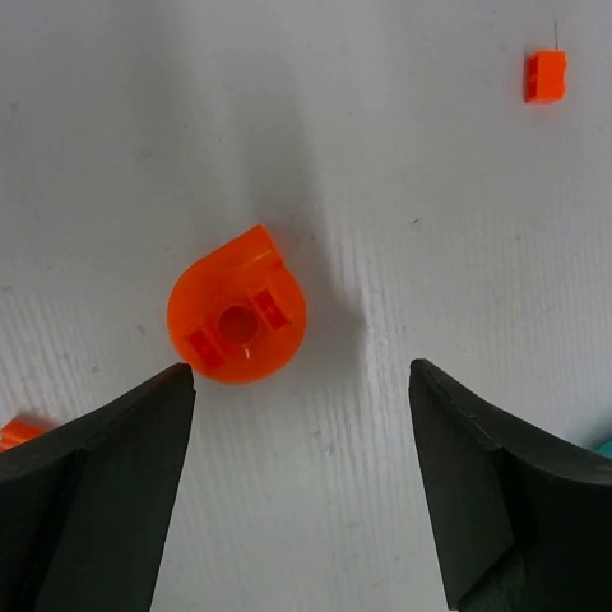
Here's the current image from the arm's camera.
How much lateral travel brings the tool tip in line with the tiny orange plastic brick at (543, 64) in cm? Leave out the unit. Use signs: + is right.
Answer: +8.3
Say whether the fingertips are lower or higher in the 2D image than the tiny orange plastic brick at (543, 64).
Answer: lower
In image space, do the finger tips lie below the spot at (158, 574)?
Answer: no
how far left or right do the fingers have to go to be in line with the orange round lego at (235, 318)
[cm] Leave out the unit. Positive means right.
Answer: -2.2
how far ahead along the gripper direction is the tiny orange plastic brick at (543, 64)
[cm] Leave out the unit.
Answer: 9.3
